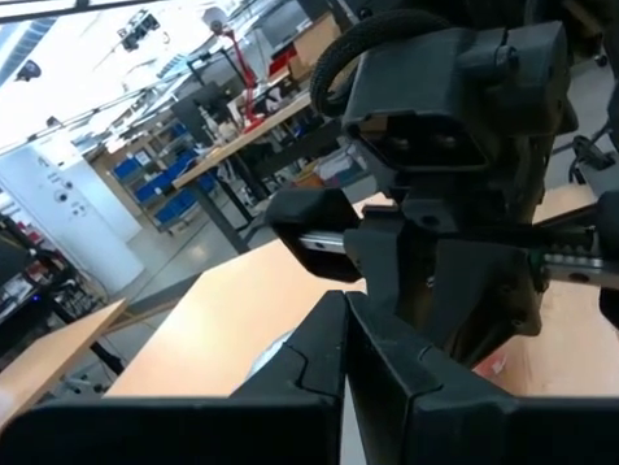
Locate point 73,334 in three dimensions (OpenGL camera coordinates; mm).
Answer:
(-846, -365, -1488)

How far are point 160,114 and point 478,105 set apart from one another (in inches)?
227.34

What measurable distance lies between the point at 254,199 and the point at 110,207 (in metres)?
2.60

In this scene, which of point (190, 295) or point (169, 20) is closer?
point (190, 295)

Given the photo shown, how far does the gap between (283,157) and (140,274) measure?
287.6 cm

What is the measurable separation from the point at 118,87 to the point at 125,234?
173.1cm

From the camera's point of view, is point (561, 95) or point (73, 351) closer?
point (561, 95)

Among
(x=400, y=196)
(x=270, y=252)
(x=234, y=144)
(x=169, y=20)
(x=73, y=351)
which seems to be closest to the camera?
(x=400, y=196)

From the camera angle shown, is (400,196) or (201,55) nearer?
(400,196)

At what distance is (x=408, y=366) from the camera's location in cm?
6.6

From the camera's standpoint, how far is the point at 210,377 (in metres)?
0.77

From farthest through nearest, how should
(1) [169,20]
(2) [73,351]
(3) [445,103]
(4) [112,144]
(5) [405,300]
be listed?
(4) [112,144], (1) [169,20], (2) [73,351], (5) [405,300], (3) [445,103]

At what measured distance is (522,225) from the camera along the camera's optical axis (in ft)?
0.52

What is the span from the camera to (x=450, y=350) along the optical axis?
0.14m

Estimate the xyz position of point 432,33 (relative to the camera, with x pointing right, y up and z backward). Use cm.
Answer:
(4.2, 6.7, -14.2)

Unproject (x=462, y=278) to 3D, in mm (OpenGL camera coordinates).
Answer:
(54, -16, -149)

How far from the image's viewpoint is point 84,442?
3.4 cm

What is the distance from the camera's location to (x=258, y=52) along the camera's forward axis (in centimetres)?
470.5

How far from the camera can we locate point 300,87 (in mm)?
2316

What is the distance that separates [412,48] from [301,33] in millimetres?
2466

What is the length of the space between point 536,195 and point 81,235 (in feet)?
16.50

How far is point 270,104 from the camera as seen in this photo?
7.751 ft

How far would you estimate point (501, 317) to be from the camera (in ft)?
0.55
